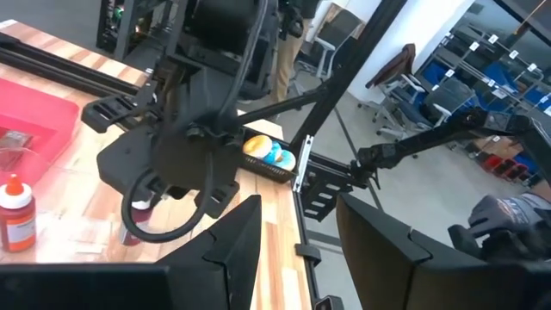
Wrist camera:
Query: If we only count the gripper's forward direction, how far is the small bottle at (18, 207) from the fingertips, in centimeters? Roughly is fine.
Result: 17 cm.
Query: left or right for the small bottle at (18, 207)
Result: Left.
